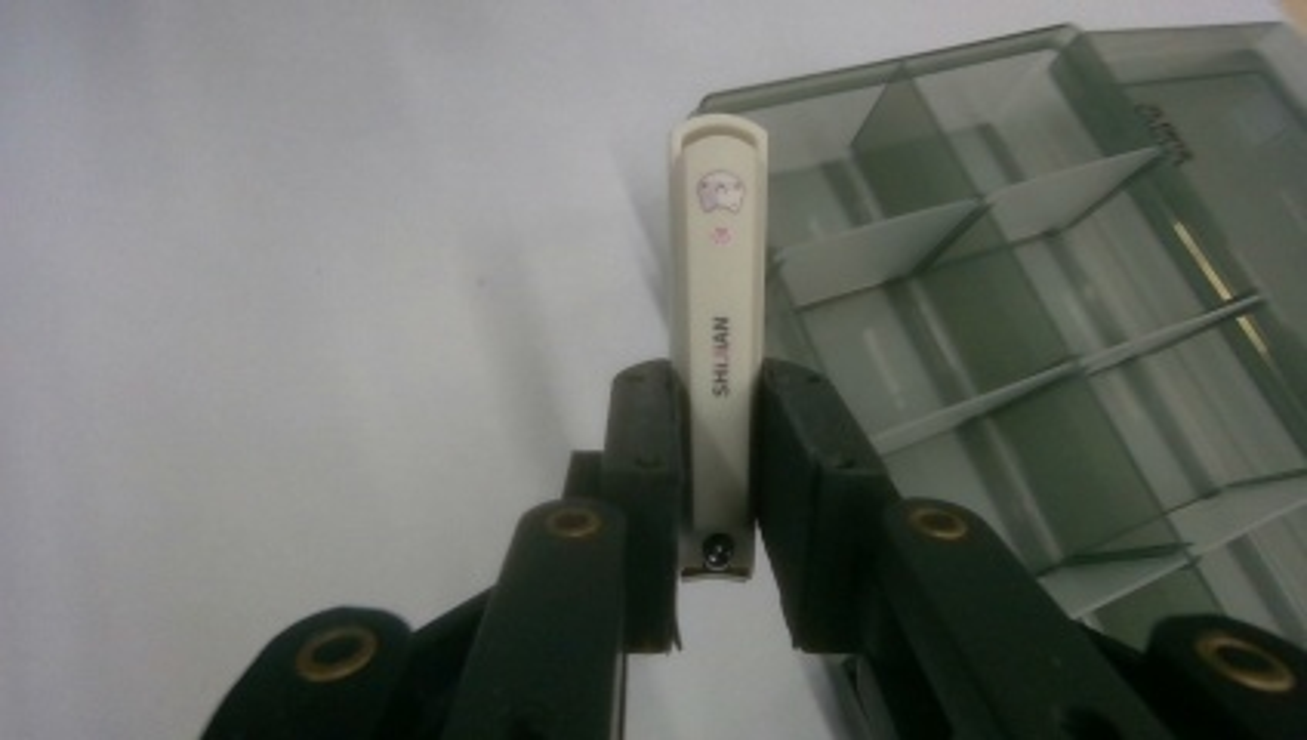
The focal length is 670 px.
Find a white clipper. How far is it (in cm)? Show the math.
Pixel: (719, 143)
Edges: (719, 115), (719, 575)
Apparent size = 575 - 115 = 460 px
Actual size: about 6.1 cm
Distance from the camera = focal length * actual size / apparent size = 670 * 6.1 / 460 = 8.9 cm
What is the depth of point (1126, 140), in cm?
19.9
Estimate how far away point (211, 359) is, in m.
0.172
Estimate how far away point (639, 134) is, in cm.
21.5
